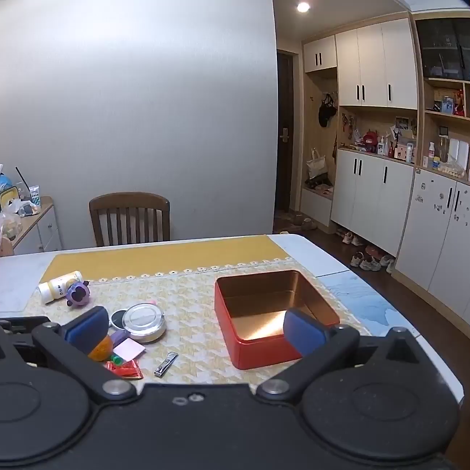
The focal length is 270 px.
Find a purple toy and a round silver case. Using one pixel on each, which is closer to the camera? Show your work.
Purple toy: at (79, 293), depth ≈ 51.4 cm
Round silver case: at (143, 320), depth ≈ 44.6 cm
Compare the depths: 44.6 < 51.4
Answer: round silver case
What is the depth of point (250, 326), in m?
0.479
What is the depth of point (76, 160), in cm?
125.9
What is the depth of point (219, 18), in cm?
109.8
